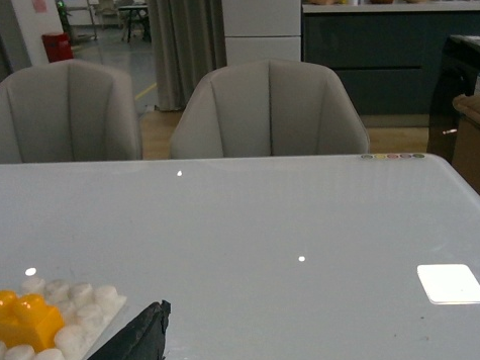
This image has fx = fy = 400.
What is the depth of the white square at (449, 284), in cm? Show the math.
Physical size ≈ 7.3 cm
Edge pixels: (421, 284), (478, 284)
Size in pixels = 478 − 421 = 57 px
Distance = focal length × physical size ÷ size in pixels = 400 × 7.3 ÷ 57 = 51.2 cm
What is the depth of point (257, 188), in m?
0.75
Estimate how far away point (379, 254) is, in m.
0.57
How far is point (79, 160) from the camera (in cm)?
103.4
